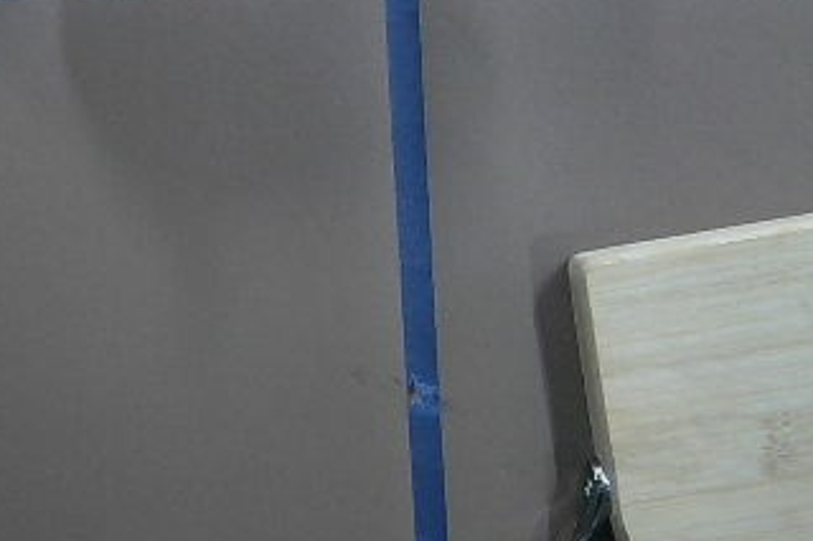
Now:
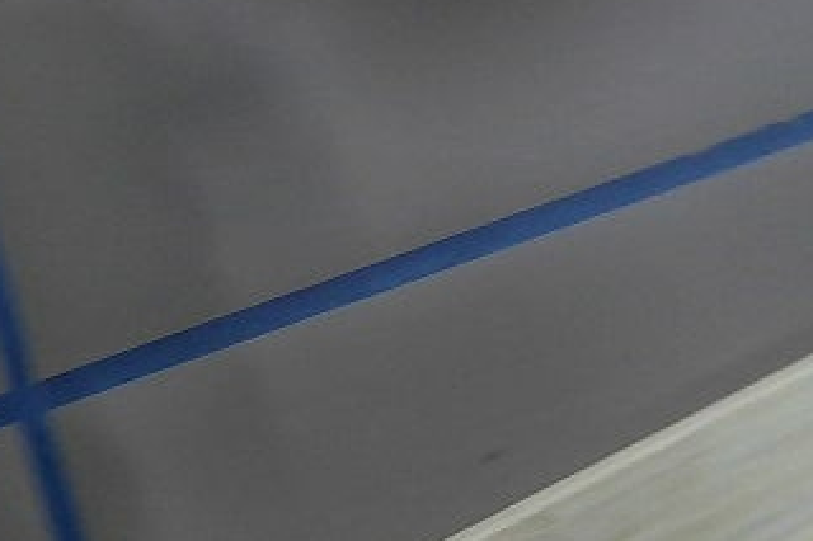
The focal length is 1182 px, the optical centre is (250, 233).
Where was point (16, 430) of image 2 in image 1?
out of view
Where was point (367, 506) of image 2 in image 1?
[727, 157]
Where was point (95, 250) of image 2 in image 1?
out of view
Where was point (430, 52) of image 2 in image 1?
out of view
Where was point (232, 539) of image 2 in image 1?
[576, 151]
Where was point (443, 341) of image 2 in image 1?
out of view
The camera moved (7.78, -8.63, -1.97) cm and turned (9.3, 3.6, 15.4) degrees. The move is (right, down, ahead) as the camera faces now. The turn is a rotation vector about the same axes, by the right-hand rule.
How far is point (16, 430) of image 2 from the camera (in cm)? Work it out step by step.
Same point in image 1: out of view, so can't triangulate
Depth ≈ 37.6 cm
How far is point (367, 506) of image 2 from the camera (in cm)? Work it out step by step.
Same point in image 1: (727, 157)
Lens distortion: small
Without the rotation = (727, 157) rotated by (-9.3, -3.6, -15.4) degrees = (630, 236)
Shift in y = 236 − 506 = -270 px
Pixels from centre = 236 − 233 = 3 px
Depth = (focal length × move down − pixels from centre × move ahead) ÷ shift = (1182 × (-8.63) − 3 × (-1.97)) ÷ (-270) = (-10200.66 − (-5.91)) ÷ (-270) = -10194.75 ÷ (-270) = 37.8 cm
